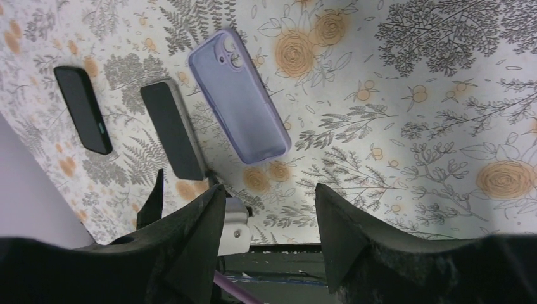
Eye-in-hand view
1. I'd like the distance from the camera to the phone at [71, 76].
From where the picture was taken, the phone at [71, 76] is about 42.5 cm away.
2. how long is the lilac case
Along its longest axis, the lilac case measures 15.2 cm.
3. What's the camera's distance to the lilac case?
The z-distance from the camera to the lilac case is 31.1 cm.
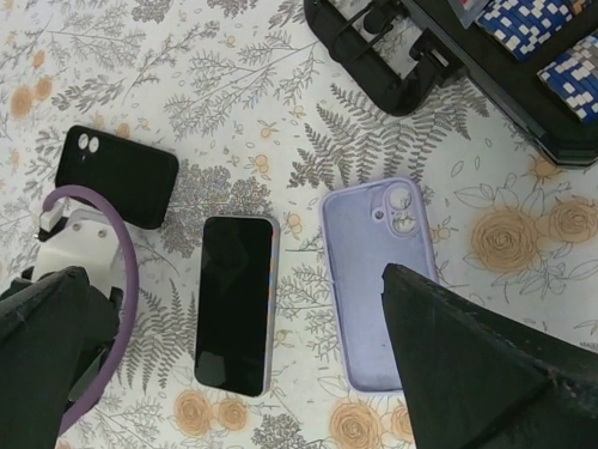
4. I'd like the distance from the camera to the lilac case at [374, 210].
From where the picture was taken, the lilac case at [374, 210] is about 38.4 cm away.
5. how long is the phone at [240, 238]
Along its longest axis, the phone at [240, 238] measures 14.4 cm.
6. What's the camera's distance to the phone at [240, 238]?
The z-distance from the camera to the phone at [240, 238] is 43.2 cm.
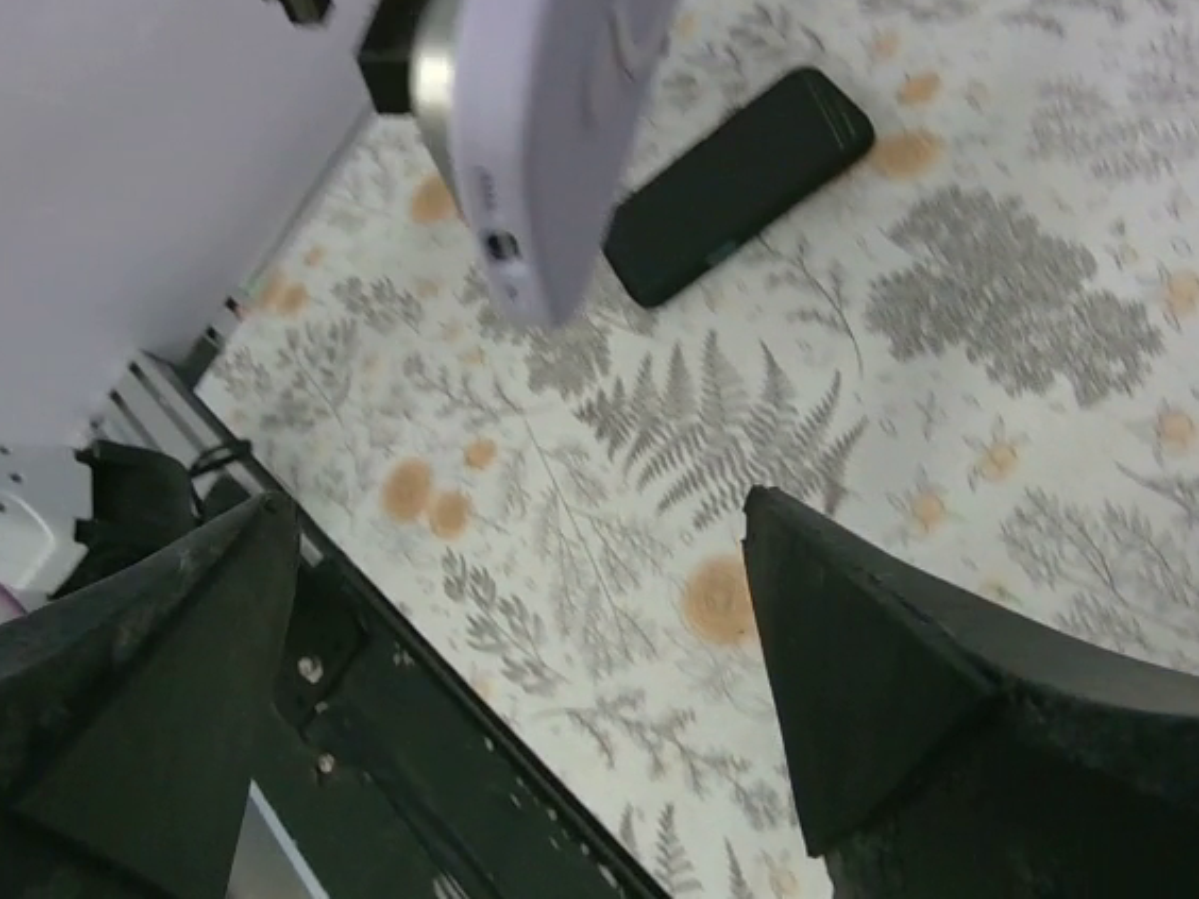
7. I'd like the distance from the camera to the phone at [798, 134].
From where the picture was taken, the phone at [798, 134] is about 47.9 cm away.
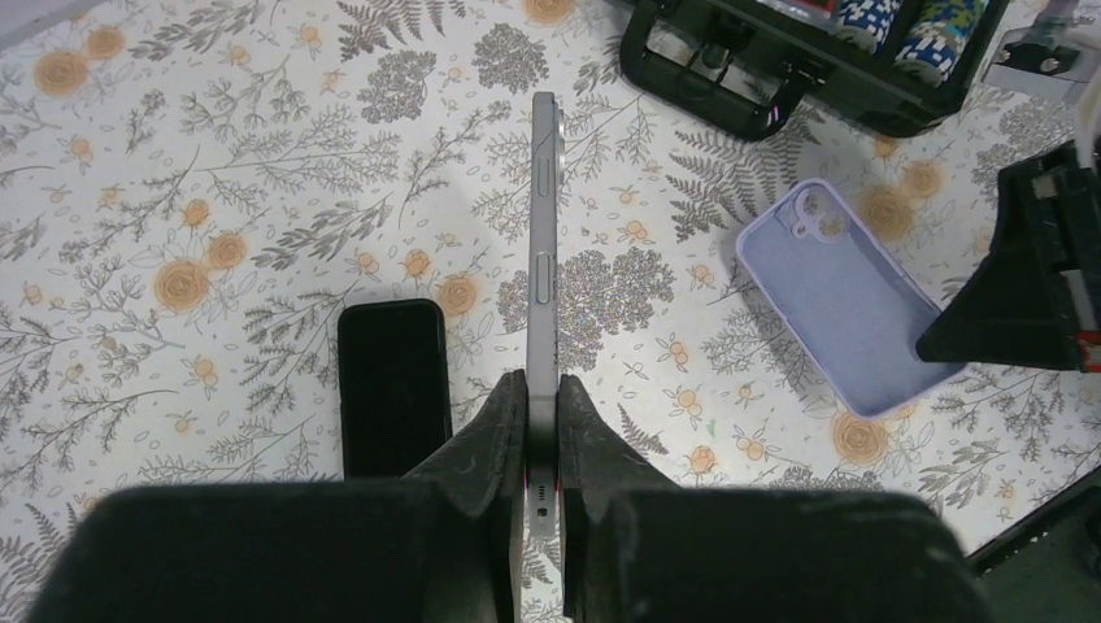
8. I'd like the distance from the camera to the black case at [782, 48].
From where the picture was taken, the black case at [782, 48] is about 39.7 cm away.
